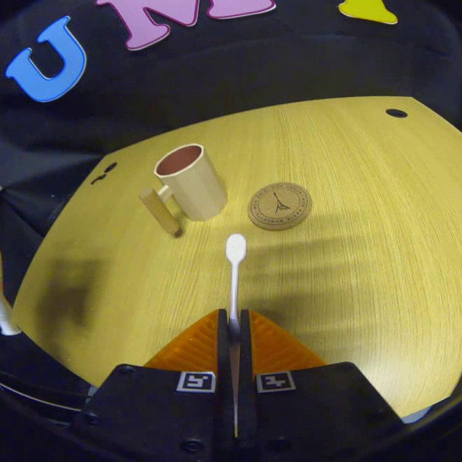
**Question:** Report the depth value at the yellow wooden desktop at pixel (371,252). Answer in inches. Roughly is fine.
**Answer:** 8 in from the camera.

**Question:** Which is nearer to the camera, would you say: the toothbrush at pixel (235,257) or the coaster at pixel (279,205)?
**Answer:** The toothbrush, by the look of it.

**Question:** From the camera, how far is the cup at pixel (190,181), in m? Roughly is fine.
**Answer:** Somewhere near 0.29 m.

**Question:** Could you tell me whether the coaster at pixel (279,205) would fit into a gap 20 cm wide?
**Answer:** Yep.

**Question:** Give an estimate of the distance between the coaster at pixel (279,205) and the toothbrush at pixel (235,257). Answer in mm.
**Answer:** I get 176 mm.

